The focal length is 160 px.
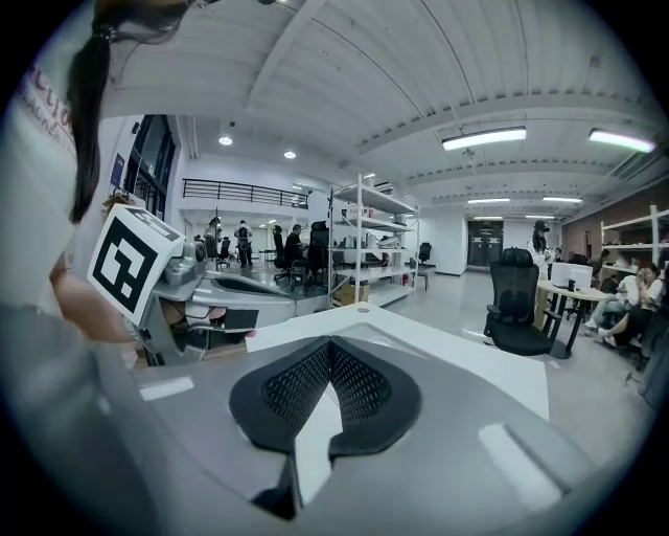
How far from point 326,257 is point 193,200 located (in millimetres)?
6083

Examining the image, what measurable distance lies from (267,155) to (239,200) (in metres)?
2.11

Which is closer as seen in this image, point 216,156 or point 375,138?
point 375,138

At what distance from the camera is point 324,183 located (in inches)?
296.05

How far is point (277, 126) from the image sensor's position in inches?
57.93

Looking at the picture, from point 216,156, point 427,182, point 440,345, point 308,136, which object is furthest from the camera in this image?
point 216,156

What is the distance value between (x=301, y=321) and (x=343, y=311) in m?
0.17

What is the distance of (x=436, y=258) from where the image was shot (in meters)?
5.12

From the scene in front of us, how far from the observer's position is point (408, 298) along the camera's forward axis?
266.5cm

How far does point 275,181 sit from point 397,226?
6.21 metres

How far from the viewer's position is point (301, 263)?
2186 millimetres

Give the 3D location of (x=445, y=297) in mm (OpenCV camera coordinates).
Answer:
(2133, 617, 2656)

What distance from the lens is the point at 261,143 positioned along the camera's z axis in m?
4.50

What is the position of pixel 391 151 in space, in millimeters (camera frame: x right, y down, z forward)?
(920, -1875, 2176)

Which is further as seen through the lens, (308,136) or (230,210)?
(230,210)

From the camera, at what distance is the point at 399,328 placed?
0.46m

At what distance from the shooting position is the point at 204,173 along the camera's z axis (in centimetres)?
446.6

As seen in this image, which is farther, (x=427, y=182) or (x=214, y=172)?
(x=214, y=172)

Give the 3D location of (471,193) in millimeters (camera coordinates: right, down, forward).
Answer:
(3724, -1981, 3280)

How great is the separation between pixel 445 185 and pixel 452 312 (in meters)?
3.09

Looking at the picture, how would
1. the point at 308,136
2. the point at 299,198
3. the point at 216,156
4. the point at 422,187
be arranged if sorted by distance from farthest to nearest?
the point at 299,198, the point at 216,156, the point at 422,187, the point at 308,136

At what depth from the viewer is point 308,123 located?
1.58 m

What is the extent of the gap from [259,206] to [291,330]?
6.89m
